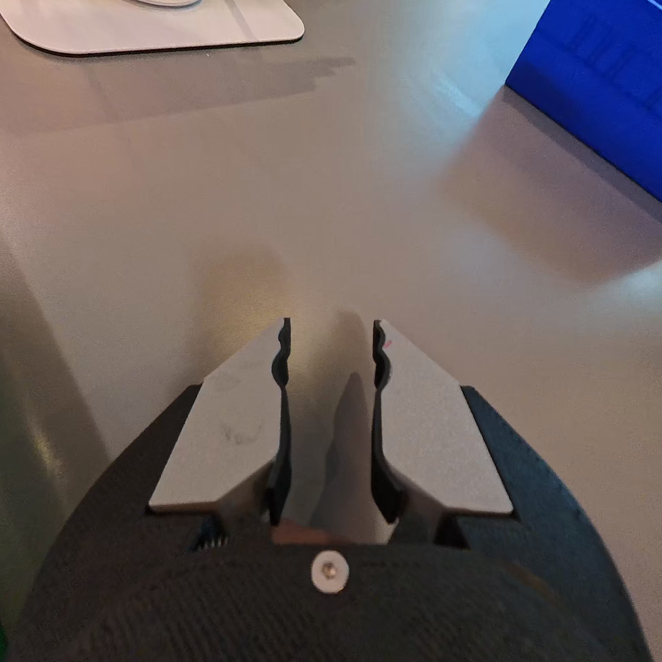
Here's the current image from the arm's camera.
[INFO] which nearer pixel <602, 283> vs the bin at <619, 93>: Pixel <602, 283>
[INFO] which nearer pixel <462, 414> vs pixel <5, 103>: Pixel <462, 414>
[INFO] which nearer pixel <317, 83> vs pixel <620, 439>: Pixel <620, 439>
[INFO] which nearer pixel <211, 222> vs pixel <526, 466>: Pixel <526, 466>
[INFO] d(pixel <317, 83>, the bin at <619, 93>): 12.0 in
